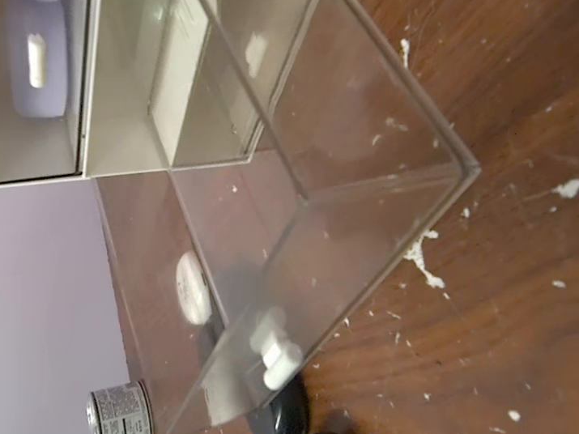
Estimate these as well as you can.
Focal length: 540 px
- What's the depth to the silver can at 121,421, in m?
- 0.576 m
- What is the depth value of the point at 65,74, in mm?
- 226 mm
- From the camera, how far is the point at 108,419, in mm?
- 571 mm
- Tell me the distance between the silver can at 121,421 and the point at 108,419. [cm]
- 1.4 cm
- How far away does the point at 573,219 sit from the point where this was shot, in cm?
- 16.4 cm
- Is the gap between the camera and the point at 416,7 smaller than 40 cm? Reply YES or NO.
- YES
